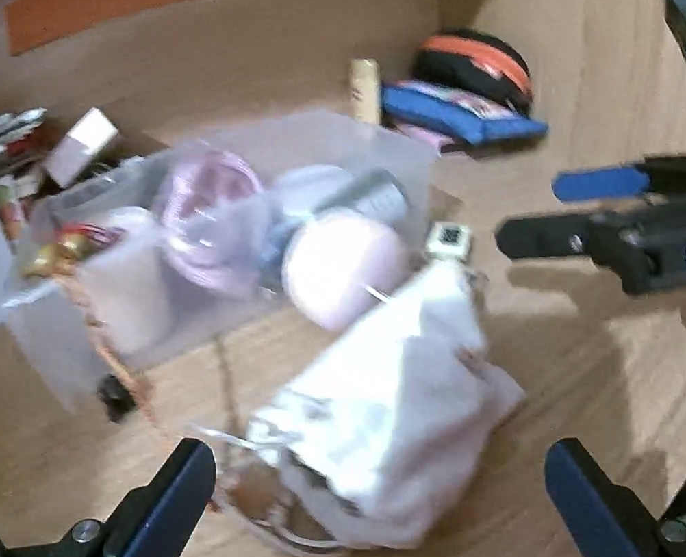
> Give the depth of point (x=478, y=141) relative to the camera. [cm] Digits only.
38.6
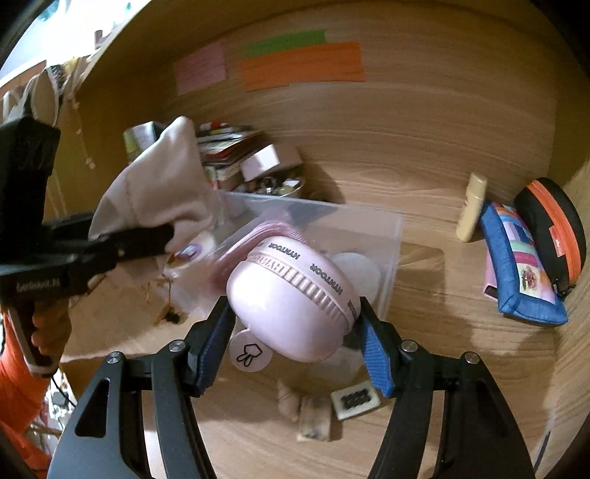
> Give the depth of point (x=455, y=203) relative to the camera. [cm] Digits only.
28.7
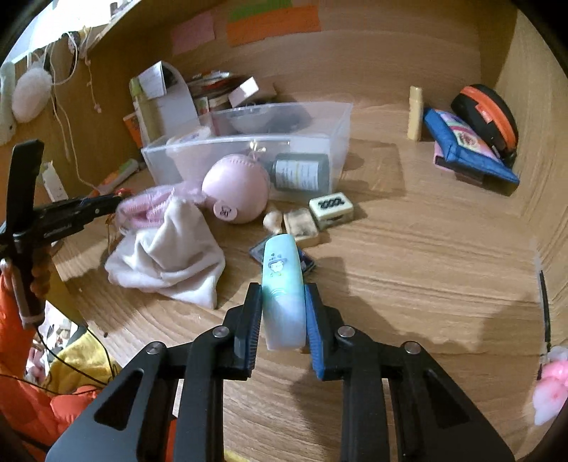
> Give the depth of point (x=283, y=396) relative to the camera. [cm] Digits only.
9.7
